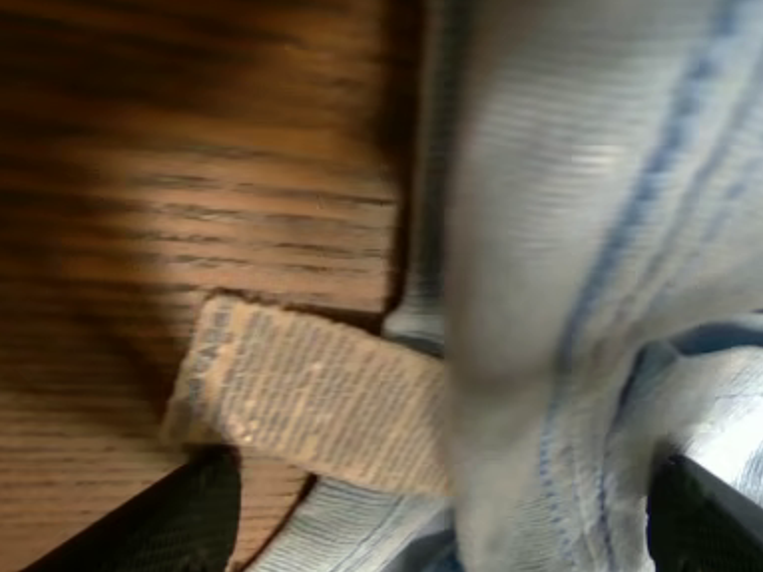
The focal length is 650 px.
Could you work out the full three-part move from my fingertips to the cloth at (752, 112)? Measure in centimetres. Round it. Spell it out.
right three centimetres, then up six centimetres, then back one centimetre
